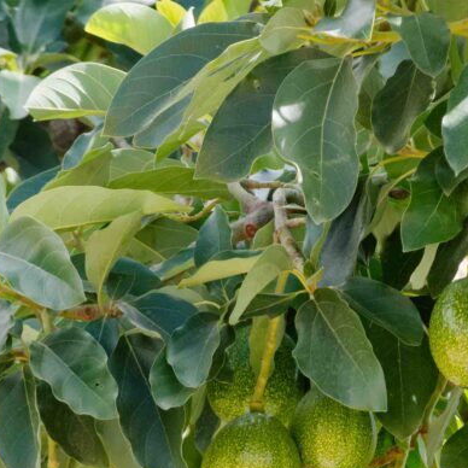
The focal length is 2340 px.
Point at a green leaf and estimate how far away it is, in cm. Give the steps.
Location: (91, 205)
Opposite edges: (15, 209), (185, 205)
Span in pixels = sqrt((185 - 15)^2 + (209 - 205)^2) = 170 px
Actual span ≈ 14.4 cm
Depth = focal length * actual span / span in pixels = 2340 * 14.4 / 170 = 198.2 cm
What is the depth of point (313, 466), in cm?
197.8
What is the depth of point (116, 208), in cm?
198.4
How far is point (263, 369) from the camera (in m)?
1.986
